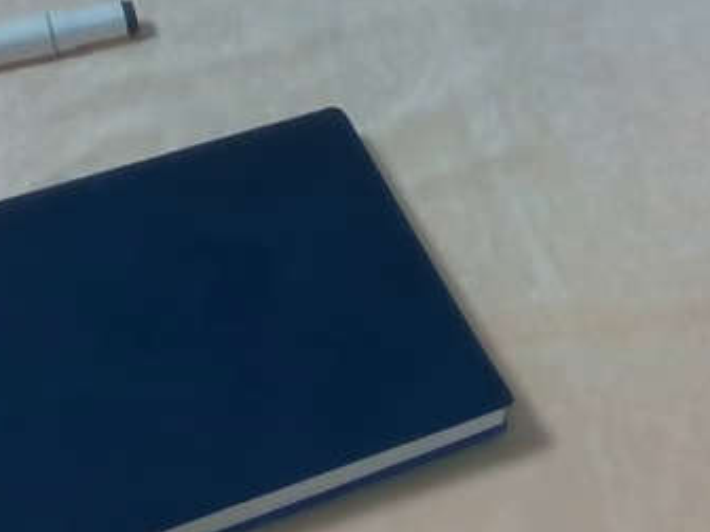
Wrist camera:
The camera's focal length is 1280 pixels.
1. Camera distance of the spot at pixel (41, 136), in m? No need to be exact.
0.50 metres
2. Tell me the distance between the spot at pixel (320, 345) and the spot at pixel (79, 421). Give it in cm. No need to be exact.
8 centimetres
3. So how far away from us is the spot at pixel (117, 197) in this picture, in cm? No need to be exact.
46 centimetres
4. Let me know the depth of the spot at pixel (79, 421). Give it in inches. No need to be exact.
16 inches
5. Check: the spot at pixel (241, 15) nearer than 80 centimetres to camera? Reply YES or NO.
YES
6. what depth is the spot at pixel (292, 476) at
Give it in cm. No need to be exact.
39 centimetres
